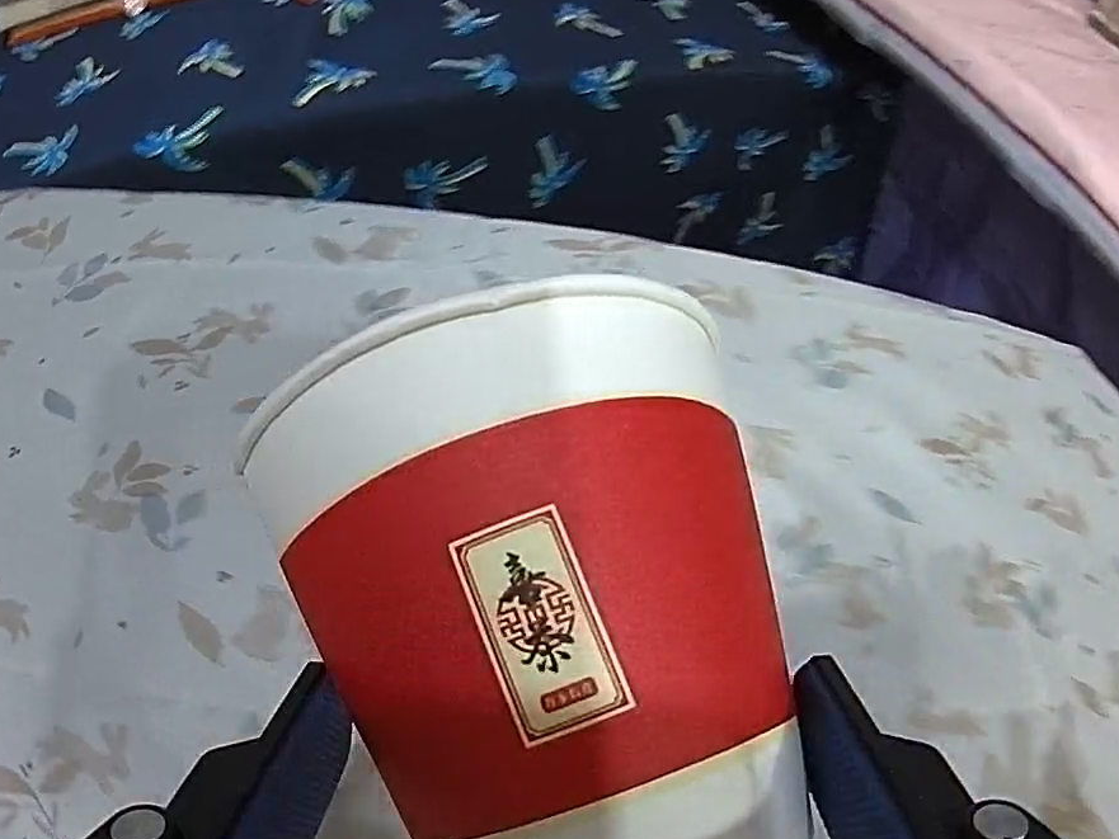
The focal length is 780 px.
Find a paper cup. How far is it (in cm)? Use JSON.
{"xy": [501, 493], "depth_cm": 9.6}
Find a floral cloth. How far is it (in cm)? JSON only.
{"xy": [578, 75], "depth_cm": 45.1}
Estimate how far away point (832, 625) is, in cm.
22.3
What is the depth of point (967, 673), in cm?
21.9
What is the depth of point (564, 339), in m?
0.102
